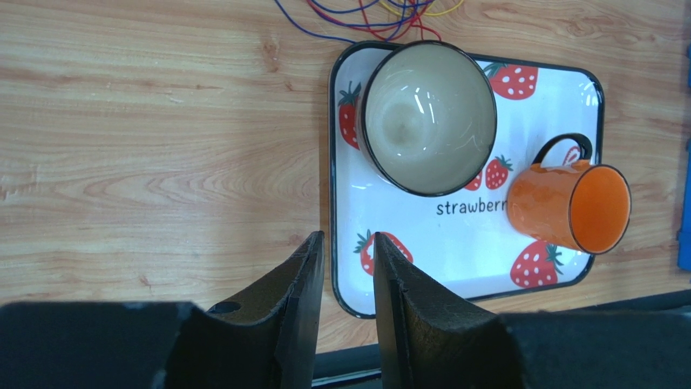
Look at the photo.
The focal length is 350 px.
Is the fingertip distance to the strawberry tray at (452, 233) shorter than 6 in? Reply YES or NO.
NO

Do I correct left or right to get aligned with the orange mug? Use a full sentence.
In this image, the orange mug sits on the gripper's right.

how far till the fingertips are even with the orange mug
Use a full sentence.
The forward distance from the fingertips along the tool axis to the orange mug is 5.1 in.

